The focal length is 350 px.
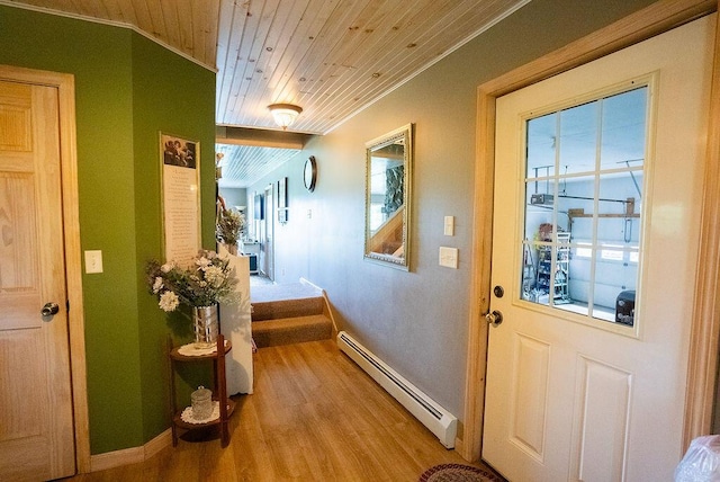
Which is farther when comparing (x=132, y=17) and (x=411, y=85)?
(x=411, y=85)

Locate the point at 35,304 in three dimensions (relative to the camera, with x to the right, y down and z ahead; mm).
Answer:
(-1581, 310, 1700)

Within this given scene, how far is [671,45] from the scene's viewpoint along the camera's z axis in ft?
3.76

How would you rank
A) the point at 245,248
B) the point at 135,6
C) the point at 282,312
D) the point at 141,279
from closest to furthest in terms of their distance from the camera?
1. the point at 135,6
2. the point at 141,279
3. the point at 282,312
4. the point at 245,248

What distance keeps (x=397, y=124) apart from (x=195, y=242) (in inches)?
65.2

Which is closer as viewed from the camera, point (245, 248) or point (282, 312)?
point (282, 312)

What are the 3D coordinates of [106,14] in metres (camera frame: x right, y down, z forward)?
(-1.20, -1.07, 1.65)

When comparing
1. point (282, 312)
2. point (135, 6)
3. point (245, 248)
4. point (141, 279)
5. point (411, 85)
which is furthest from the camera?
point (245, 248)

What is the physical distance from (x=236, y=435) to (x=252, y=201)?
817 centimetres

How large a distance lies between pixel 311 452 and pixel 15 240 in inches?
73.5

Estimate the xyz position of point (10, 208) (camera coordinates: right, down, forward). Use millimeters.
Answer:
(-1641, -151, 1640)

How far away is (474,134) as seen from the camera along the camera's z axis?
1.89 meters

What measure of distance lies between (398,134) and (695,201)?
180 centimetres

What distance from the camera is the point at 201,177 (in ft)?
7.41

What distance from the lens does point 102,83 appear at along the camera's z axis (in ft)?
5.71

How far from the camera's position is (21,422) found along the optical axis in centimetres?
172

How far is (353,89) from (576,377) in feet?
7.79

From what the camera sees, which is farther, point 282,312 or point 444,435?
point 282,312

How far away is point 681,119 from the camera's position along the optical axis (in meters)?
1.13

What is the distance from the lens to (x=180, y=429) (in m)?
2.21

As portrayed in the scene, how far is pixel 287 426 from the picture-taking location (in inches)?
90.4

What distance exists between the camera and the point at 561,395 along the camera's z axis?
1535 mm

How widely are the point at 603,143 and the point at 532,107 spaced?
38cm
